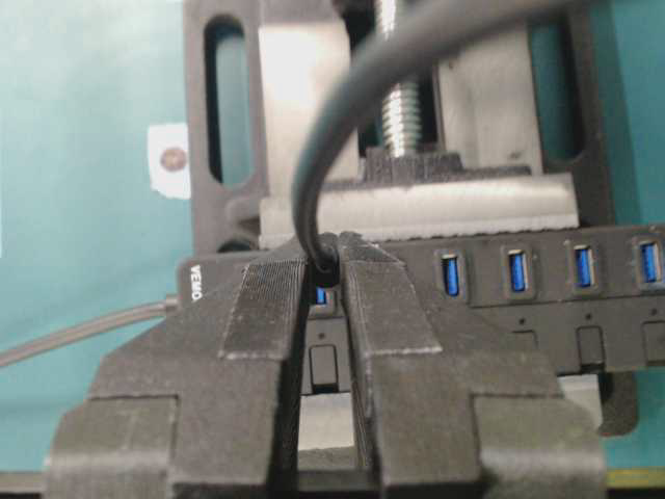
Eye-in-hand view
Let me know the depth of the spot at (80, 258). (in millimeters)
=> roughly 268 millimeters
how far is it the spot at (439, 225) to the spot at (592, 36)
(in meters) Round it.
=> roughly 0.13 meters
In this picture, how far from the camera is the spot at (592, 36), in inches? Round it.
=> roughly 11 inches
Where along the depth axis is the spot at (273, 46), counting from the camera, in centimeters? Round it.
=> roughly 25 centimeters
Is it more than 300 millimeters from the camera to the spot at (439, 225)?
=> no
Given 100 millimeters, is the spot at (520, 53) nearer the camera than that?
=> no
